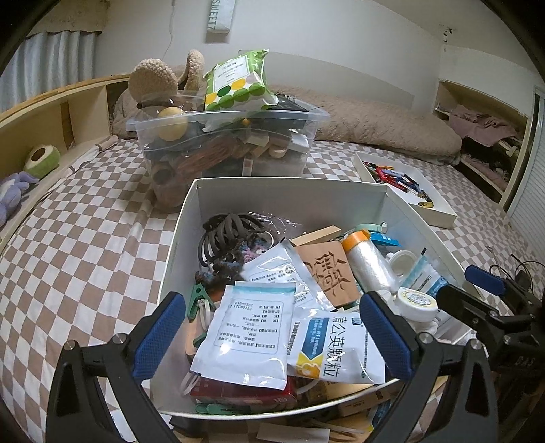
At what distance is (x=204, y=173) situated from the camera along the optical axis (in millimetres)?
362

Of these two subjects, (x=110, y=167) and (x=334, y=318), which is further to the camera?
(x=110, y=167)

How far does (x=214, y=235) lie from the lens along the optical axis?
0.842 feet

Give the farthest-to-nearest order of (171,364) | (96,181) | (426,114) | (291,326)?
1. (426,114)
2. (96,181)
3. (291,326)
4. (171,364)

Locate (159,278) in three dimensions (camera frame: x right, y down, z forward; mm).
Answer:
(-160, 64, 266)

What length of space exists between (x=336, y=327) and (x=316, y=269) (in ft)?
0.254

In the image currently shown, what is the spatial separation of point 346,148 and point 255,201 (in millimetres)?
683

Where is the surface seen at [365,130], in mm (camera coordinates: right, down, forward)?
(425, -463, 785)

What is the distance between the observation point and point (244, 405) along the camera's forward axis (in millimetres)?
139

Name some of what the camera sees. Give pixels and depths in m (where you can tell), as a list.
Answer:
- white box [186, 232]: 0.211 m
- clear tub [221, 143]
- carved wooden block [329, 273]: 0.216 m

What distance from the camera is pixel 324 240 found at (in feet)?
0.990

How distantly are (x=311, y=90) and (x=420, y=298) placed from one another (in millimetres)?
1054

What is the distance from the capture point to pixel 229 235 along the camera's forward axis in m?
0.243

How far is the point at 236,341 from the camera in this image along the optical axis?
138 millimetres

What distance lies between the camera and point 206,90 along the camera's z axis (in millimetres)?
294

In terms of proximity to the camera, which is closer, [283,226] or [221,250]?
[221,250]

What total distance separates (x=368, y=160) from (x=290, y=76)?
66.6cm

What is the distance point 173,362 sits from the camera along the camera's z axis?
123 mm
